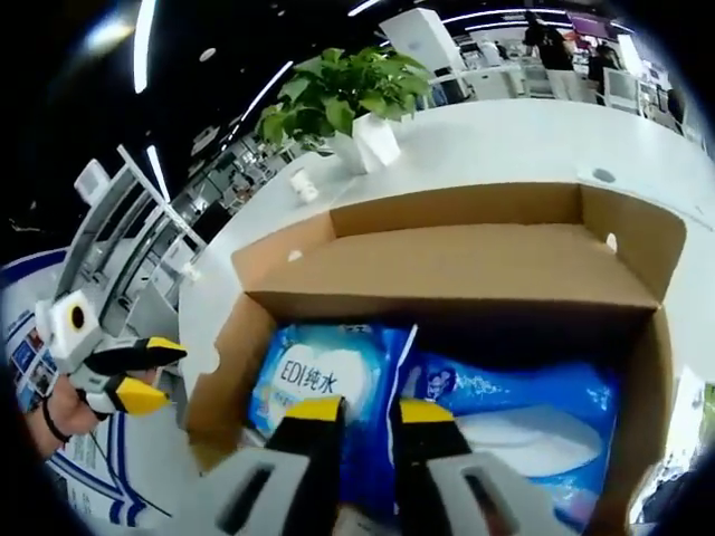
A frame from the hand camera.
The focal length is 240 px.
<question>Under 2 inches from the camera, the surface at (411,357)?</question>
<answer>No.</answer>
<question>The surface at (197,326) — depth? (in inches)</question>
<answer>~18.7 inches.</answer>
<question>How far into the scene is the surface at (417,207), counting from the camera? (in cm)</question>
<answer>~23.5 centimeters.</answer>
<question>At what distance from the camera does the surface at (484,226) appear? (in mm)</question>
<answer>~199 millimeters.</answer>
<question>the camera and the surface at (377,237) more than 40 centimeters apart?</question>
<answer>No.</answer>
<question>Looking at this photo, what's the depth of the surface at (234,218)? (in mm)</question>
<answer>~1182 millimeters.</answer>
